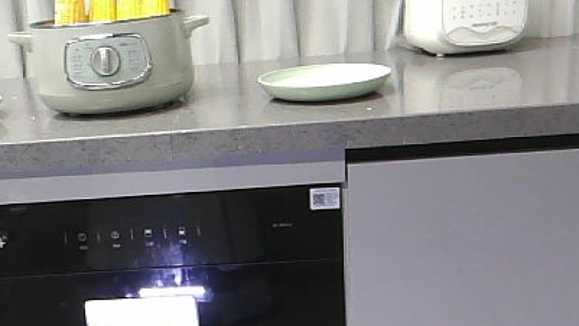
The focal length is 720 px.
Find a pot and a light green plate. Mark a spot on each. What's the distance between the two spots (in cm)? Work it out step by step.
Pot: at (123, 64), depth ≈ 100.7 cm
Light green plate: at (280, 88), depth ≈ 102.9 cm
Offset across the image ≈ 22.5 cm
Depth offset = 102.9 − 100.7 = 2.2 cm
Straight-line distance = √(offset across the image² + depth offset²) = √(22.5² + 2.2²) = 22.6 cm
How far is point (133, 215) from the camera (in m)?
0.996
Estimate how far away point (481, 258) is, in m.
0.980
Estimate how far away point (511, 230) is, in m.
0.963
